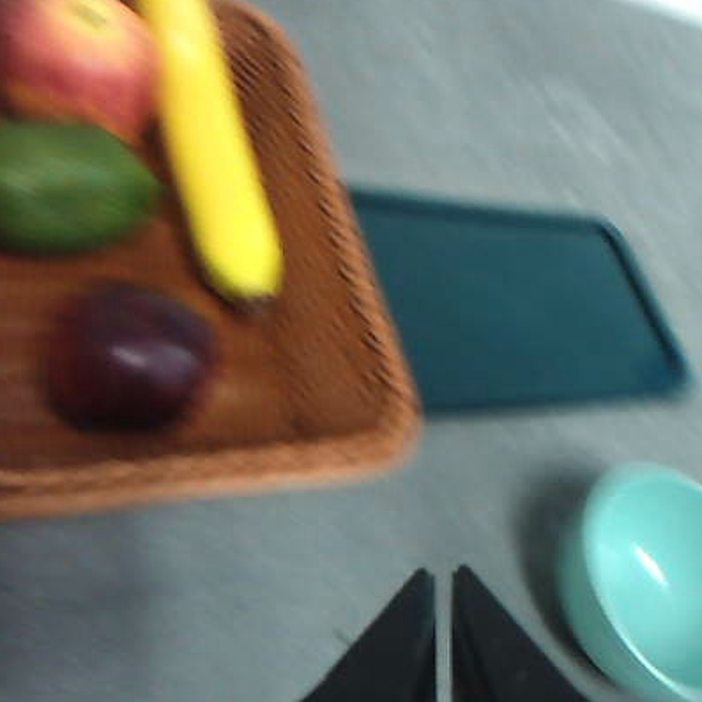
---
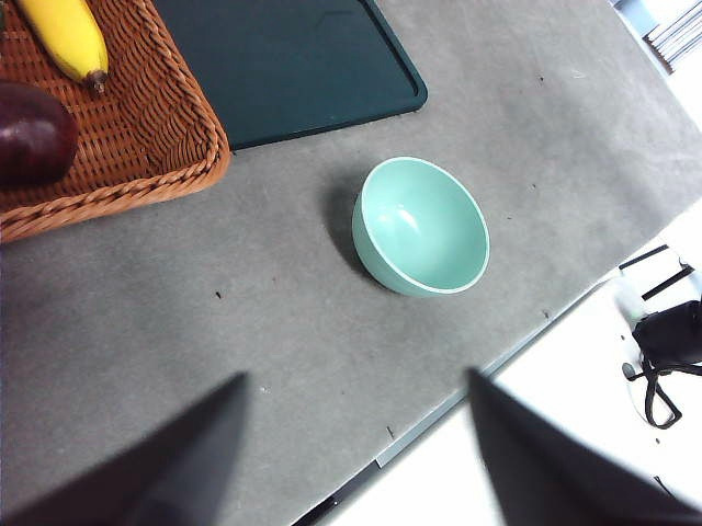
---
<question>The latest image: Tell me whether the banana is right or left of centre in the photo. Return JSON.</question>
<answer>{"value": "left"}</answer>
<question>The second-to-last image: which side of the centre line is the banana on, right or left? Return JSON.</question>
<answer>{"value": "left"}</answer>
